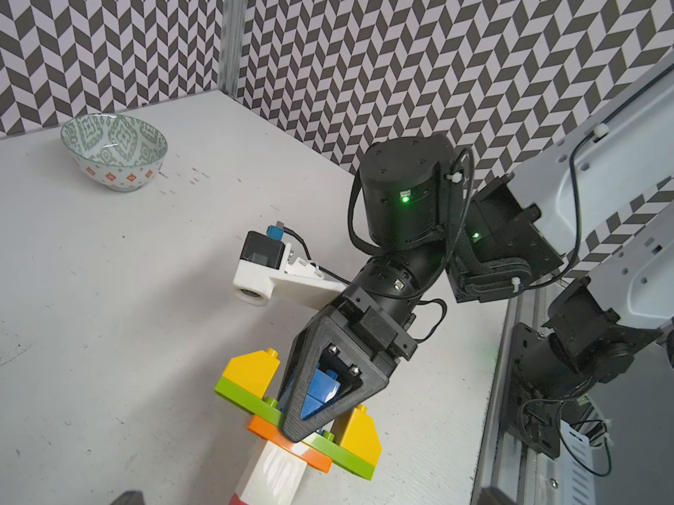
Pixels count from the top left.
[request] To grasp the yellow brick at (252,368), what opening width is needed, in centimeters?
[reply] It's about 2.7 centimeters across.
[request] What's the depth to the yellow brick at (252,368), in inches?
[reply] I'd say 9.3 inches.
